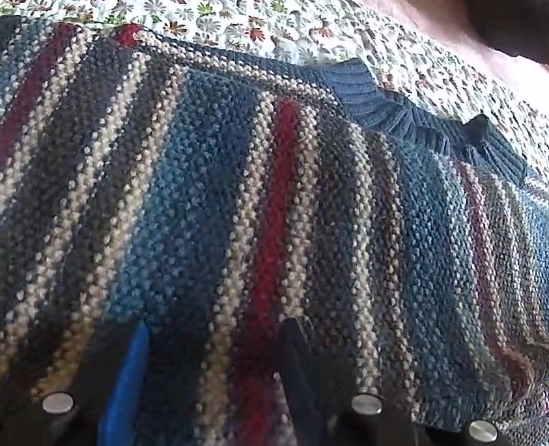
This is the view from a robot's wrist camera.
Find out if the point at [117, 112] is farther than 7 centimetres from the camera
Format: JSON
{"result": true}

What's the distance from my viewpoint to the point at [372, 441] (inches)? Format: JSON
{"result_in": 2.7}

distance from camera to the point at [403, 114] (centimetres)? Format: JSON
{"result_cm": 23.3}

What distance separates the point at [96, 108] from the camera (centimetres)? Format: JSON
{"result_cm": 14.6}

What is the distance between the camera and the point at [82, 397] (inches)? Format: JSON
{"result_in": 3.1}

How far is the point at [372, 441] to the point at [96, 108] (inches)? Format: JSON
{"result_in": 5.9}

